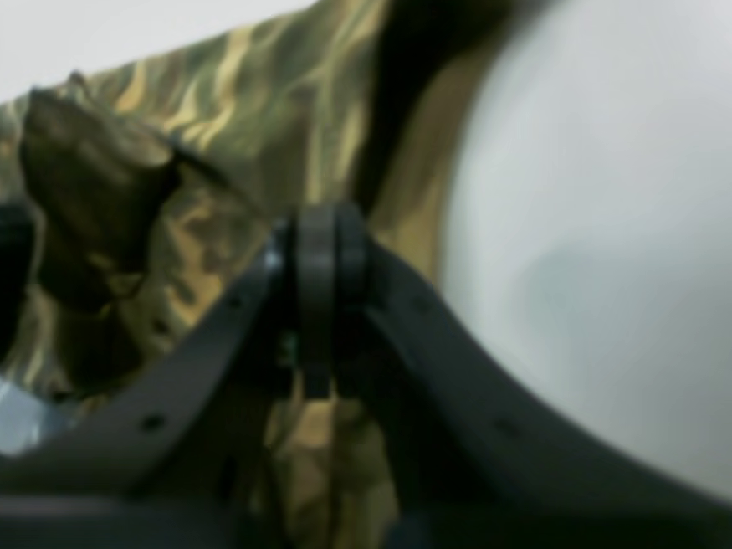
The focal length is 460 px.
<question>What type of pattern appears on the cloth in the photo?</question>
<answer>A camouflage-like pattern</answer>
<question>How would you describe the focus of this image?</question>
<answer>The image is blurry and out of focus throughout.</answer>
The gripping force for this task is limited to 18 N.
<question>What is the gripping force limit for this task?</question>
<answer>18 N</answer>
<question>Tell me how far into the scene the point at (66, 315) sits, measured from the camera.</question>
<answer>210 mm</answer>
<question>So how far away from us is the point at (534, 411) in this picture?</question>
<answer>63 mm</answer>
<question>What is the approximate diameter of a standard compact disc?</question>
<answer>A standard compact disc is approximately 12 centimetres in diameter.</answer>
<question>Given the spot at (224, 113) and the point at (647, 33), return the one farther from the camera.</question>
<answer>the spot at (224, 113)</answer>
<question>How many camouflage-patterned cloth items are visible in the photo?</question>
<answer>One</answer>
<question>Can you tell how far the point at (314, 39) is from the camera?</question>
<answer>171 mm</answer>
